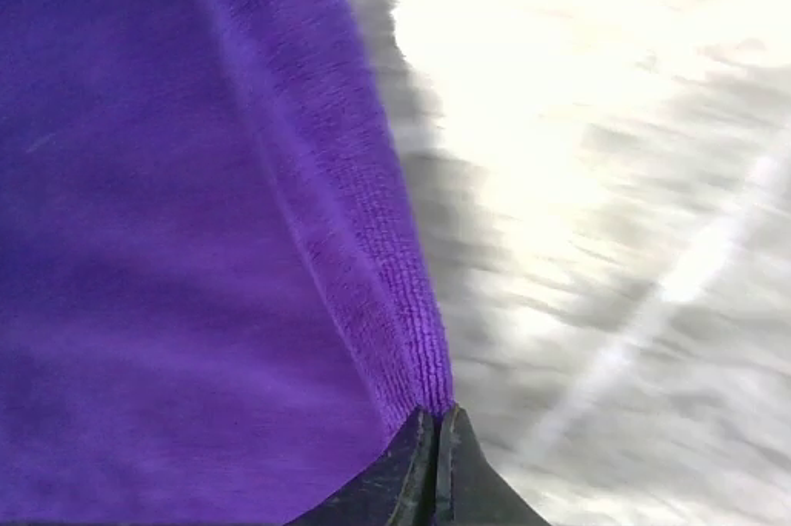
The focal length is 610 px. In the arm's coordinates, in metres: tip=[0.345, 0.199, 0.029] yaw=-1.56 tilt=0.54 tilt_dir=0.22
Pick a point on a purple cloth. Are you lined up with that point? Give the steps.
Purple cloth: pixel (200, 331)
Where the gripper would land: (449, 395)
Gap right in the image ≈ -0.069 m
Gap up in the image ≈ 0.016 m
Image right, in the arm's axes = (cos(yaw), sin(yaw)) = (cos(-1.56), sin(-1.56)) = (0.011, -1.000)
Image up, in the arm's axes = (-sin(yaw), cos(yaw)) = (1.000, 0.011)
Move = gap right · image right + gap up · image up = -0.069 · (0.011, -1.000) + 0.016 · (1.000, 0.011) = (0.015, 0.069) m
Target = tip + move = (0.345, 0.199) + (0.015, 0.069) = (0.360, 0.268) m
Length of the move = √(0.015² + 0.069²) = 0.071 m
Lined up (within 0.02 m)? 0.071 ≥ 0.02, so no
